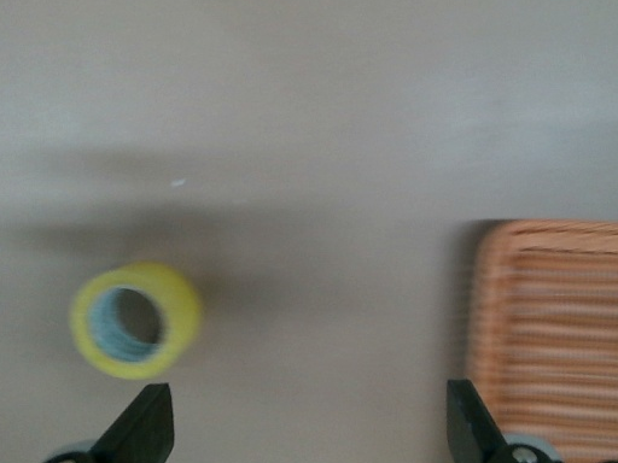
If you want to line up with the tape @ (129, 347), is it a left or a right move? Left.
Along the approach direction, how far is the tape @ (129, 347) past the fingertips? ~29.4 centimetres.
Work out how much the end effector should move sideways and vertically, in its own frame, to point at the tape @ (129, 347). Left 19.8 centimetres, down 10.3 centimetres.
